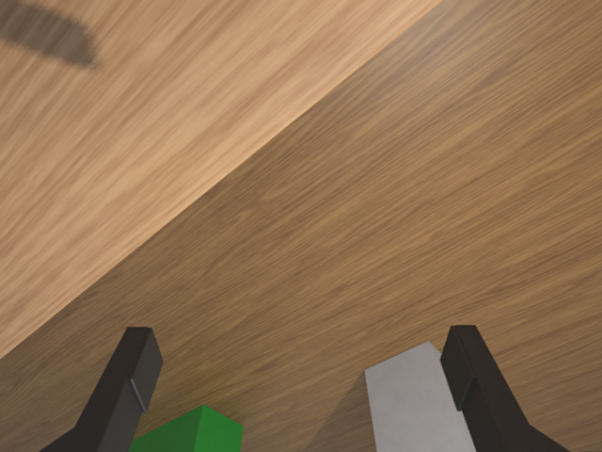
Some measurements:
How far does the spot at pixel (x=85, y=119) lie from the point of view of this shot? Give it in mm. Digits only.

257

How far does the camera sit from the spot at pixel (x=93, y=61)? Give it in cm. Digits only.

23.6

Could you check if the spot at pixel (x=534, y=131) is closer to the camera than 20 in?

Nope.

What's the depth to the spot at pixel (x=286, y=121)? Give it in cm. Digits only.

25.8

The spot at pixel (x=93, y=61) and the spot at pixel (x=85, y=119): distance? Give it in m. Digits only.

0.040

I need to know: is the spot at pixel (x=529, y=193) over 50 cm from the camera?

Yep.

